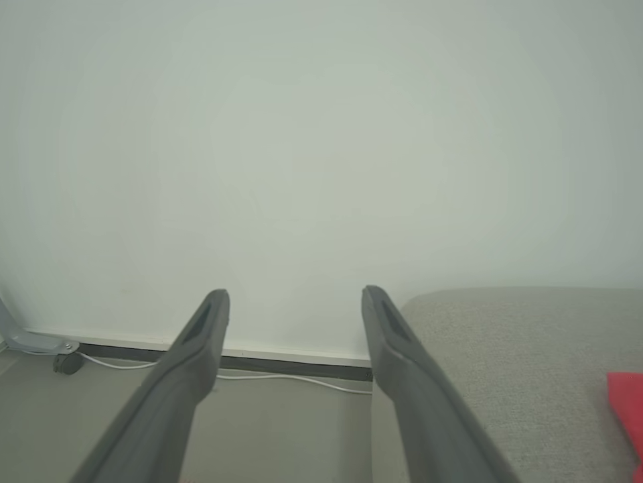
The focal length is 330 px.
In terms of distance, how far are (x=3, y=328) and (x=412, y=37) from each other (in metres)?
1.10

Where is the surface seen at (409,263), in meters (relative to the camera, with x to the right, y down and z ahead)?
(0.159, 0.042, 0.619)

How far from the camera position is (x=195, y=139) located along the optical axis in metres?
0.55

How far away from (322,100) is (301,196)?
0.15m

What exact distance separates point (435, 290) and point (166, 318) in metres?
0.60

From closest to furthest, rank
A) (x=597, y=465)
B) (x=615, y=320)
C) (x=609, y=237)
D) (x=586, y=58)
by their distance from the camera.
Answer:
1. (x=597, y=465)
2. (x=615, y=320)
3. (x=586, y=58)
4. (x=609, y=237)

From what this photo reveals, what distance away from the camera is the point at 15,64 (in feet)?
1.70

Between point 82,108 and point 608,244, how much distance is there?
913 millimetres

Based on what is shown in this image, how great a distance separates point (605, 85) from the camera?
466 mm

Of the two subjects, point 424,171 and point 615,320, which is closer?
point 615,320

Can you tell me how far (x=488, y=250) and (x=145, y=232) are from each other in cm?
65.0

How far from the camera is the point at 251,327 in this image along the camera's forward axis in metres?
0.73

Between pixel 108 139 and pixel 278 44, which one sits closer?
pixel 278 44

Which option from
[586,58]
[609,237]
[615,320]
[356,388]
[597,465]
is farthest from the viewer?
[356,388]

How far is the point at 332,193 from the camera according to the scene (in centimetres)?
57.3

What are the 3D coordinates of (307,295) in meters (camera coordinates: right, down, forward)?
(-0.030, 0.111, 0.674)

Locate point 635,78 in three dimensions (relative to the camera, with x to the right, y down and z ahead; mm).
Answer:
(406, -211, 458)

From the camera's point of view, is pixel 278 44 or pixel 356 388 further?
pixel 356 388

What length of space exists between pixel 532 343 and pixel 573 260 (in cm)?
33.1

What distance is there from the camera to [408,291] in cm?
64.4

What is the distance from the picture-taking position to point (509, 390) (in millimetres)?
292

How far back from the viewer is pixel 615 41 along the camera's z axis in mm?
440

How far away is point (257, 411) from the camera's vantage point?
67.4cm
